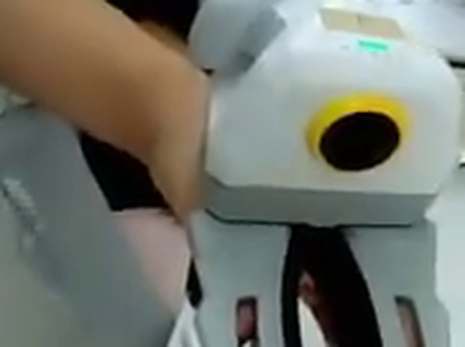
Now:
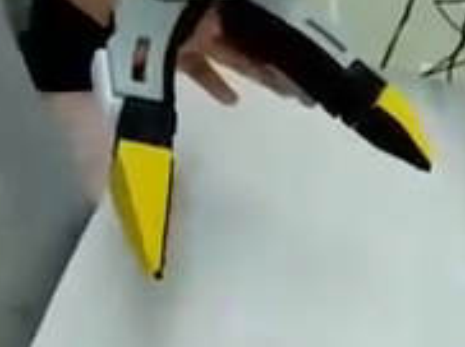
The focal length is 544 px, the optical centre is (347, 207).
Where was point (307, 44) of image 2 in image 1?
moved
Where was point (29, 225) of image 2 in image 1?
[114, 339]
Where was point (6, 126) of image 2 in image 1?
[85, 247]
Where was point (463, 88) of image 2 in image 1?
out of view
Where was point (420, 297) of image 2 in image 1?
out of view
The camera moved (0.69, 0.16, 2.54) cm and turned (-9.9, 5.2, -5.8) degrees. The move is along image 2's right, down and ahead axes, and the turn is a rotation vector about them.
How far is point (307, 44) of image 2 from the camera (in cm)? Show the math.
Match in image 1: it moved, so can't triangulate
Depth ≈ 27.2 cm
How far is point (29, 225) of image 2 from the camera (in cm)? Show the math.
Match in image 1: (114, 339)
Lens distortion: too large to triangulate
Depth ≈ 27.2 cm
